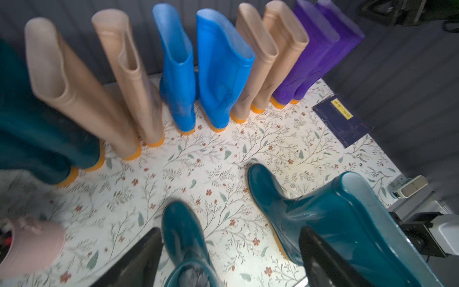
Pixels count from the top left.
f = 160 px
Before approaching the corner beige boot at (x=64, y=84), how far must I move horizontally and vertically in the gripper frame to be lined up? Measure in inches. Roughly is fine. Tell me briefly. The gripper should go 9 in left and 2 in up.
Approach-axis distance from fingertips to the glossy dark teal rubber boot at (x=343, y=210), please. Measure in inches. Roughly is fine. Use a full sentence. Ignoring sideways offset, the glossy dark teal rubber boot at (x=343, y=210) is ahead of the fingertips along the gripper's pointing direction by 4 in.
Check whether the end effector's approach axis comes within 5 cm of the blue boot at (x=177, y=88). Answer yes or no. No.
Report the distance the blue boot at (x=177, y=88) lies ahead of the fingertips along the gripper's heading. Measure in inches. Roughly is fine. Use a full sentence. In the gripper's forward direction, the gap from the tips to the blue boot at (x=177, y=88) measures 11 in.
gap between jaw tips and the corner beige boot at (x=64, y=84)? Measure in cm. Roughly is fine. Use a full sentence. Measured at the fingertips, my distance to the corner beige boot at (x=64, y=84) is 28 cm.
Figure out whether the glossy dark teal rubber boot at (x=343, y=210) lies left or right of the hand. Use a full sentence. To grasp the glossy dark teal rubber boot at (x=343, y=210), the jaws have to slide right.
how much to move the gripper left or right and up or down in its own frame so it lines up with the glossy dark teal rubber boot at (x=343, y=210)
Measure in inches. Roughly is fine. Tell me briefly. You'd move 6 in right and 4 in down.
